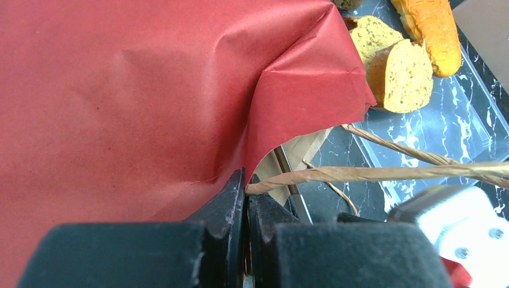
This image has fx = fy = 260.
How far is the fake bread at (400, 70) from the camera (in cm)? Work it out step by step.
Real span ~ 8.4 cm
Endpoints: (400, 41), (400, 113)
Apparent span = 113 - 41 = 72 px
Distance from the camera = focal length * real span / apparent span = 260 * 8.4 / 72 = 30.3 cm
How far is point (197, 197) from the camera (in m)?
0.16
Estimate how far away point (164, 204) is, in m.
0.16
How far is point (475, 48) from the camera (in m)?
0.42
